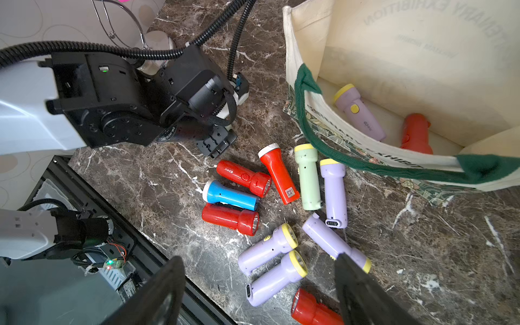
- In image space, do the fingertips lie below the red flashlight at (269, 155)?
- Yes
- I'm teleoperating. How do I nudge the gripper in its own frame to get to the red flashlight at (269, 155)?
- Right by 1.9 centimetres / down by 6.6 centimetres / forward by 27.3 centimetres
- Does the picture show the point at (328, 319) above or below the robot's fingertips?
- Below
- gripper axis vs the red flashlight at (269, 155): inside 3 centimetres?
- No
